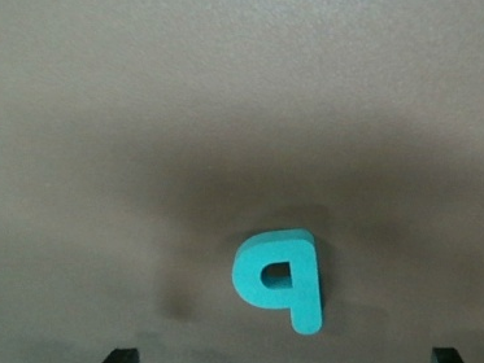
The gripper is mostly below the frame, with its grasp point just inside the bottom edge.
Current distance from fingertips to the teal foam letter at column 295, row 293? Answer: The gap is 3.0 cm.
